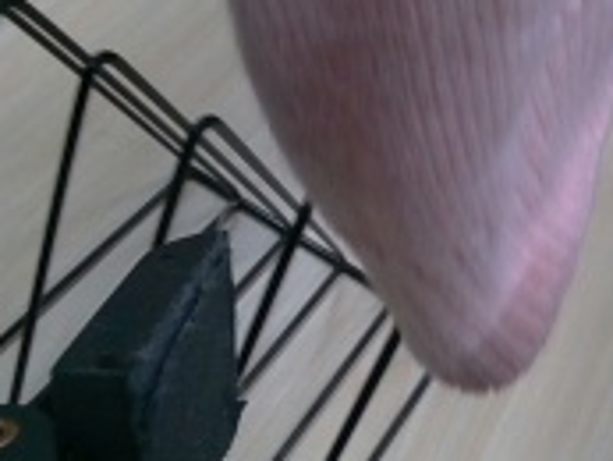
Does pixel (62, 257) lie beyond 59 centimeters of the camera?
nope
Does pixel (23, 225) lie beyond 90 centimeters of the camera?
nope
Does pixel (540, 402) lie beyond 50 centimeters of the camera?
nope
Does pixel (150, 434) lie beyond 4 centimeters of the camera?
yep
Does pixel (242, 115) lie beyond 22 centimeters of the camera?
yep
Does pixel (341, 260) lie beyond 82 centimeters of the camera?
nope
